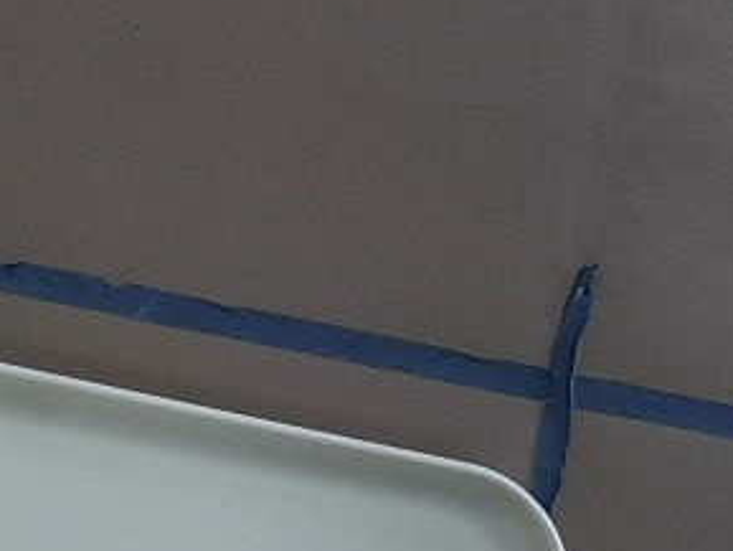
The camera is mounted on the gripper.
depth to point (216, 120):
0.36 m
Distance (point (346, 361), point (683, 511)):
0.11 m
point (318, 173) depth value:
0.36 m
